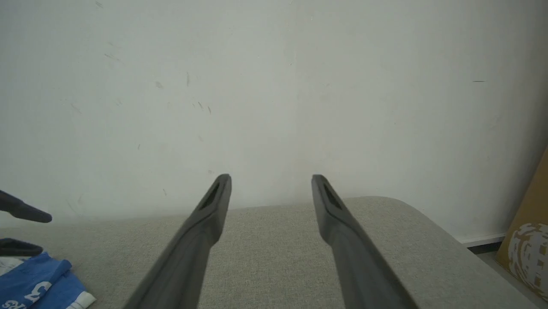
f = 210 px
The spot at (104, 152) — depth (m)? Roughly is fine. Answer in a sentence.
From the viewpoint of this photo, the spot at (104, 152) is 0.48 metres away.

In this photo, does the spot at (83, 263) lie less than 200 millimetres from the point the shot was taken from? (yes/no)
no

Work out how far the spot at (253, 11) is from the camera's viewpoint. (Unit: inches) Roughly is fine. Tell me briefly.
The spot at (253, 11) sits 16 inches from the camera.

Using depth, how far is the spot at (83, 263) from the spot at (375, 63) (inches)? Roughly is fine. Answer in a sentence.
The actual distance between the spot at (83, 263) and the spot at (375, 63) is close to 25 inches.

